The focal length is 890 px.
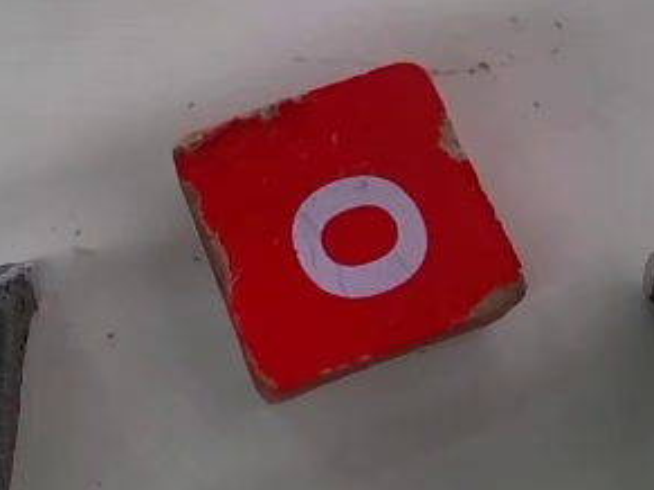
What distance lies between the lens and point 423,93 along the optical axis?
0.104m

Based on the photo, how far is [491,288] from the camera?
0.318 feet

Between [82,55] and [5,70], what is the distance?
10mm

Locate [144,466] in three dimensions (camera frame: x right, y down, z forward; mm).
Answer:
(-20, 25, 98)

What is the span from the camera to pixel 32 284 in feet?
0.335

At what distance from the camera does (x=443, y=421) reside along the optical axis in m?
0.101

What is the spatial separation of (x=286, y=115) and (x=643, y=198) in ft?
0.148

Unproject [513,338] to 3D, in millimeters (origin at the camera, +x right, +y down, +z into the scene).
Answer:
(22, 11, 104)

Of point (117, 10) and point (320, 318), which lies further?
point (117, 10)

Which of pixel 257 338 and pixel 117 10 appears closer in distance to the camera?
pixel 257 338

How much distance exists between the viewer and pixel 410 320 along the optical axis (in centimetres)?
9.6

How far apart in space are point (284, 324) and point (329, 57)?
0.128 ft

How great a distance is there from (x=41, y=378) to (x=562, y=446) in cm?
6.0

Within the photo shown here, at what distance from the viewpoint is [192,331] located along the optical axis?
103mm

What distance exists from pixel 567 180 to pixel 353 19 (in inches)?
1.36

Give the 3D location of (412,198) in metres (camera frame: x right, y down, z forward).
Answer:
(0.009, -0.005, 0.099)

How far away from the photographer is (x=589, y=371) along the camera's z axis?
103 mm

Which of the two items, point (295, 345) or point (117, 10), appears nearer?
point (295, 345)

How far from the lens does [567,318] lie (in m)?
0.105

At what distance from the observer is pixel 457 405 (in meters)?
0.101
